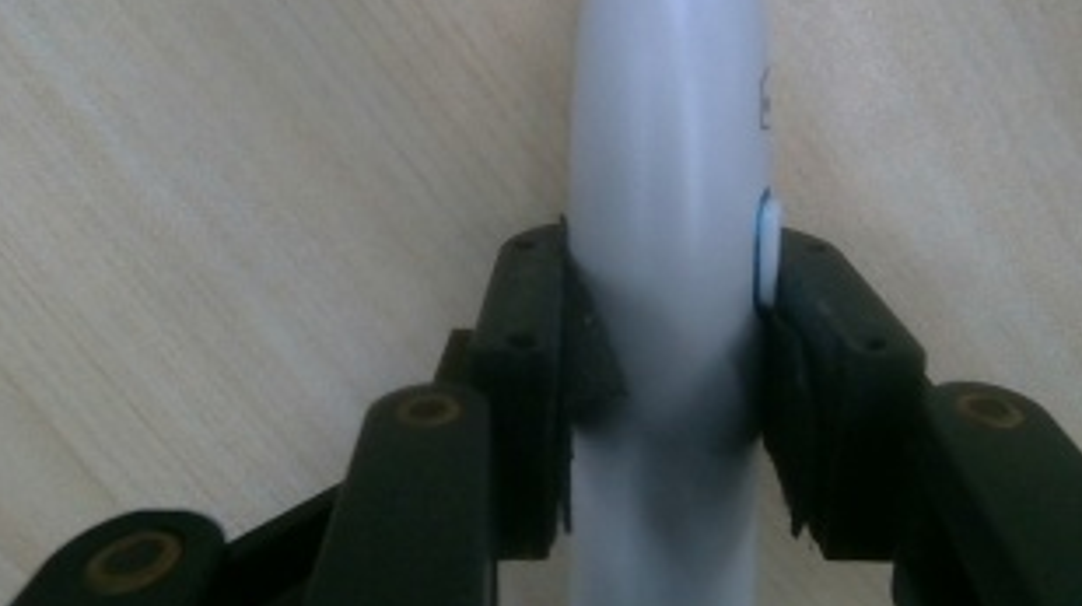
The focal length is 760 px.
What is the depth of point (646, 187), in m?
0.084
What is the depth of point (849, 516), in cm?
7.5
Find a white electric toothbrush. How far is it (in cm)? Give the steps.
Position in the image: (670, 155)
Edges: (572, 234), (775, 234)
Span in pixels = 775 - 572 = 203 px
Physical span ≈ 2.4 cm
Distance from the camera = focal length * physical span / span in pixels = 760 * 2.4 / 203 = 9.0 cm
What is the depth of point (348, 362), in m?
0.117
